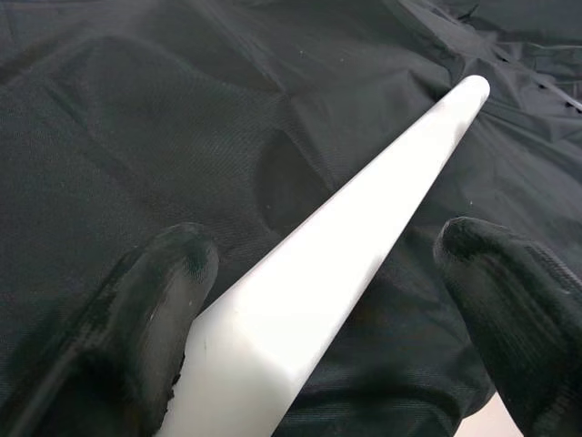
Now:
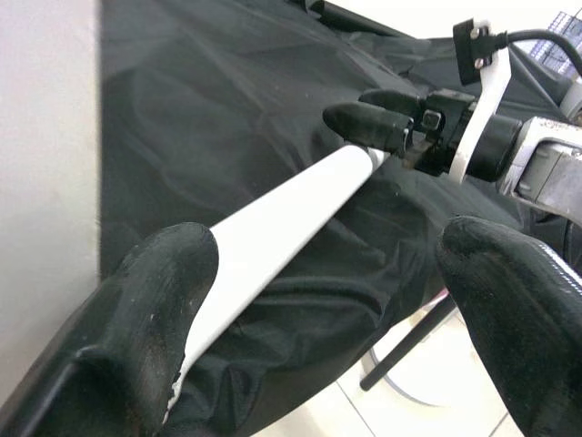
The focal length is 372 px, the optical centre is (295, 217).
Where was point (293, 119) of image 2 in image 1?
[323, 98]
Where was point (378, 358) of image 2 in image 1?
hidden
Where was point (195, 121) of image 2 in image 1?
[184, 115]
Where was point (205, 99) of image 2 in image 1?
[201, 78]
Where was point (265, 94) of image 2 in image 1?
[286, 62]
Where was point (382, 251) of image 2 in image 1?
[456, 306]
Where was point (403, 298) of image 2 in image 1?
[491, 383]
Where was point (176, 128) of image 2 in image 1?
[156, 130]
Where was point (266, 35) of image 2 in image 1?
out of view
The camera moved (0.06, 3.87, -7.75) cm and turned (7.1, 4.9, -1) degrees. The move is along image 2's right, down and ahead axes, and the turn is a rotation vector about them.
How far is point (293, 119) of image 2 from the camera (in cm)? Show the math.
Match in image 1: (323, 98)
Lens distortion: small
Corrected for the turn = (323, 98) rotated by (-7.1, -4.9, 1) degrees = (292, 148)
Shift in y = 148 − 119 = 29 px
Pixels from centre = 148 − 217 = -69 px
Depth = (focal length × move down − pixels from centre × move ahead) / shift = (372 × 3.87 − (-69) × (-7.75)) / 29 = (1439.64 − 534.75) / 29 = 904.89 / 29 = 31.2 cm
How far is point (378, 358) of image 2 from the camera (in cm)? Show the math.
Match in image 1: hidden, so can't triangulate
Depth by eye ≈ 90.4 cm
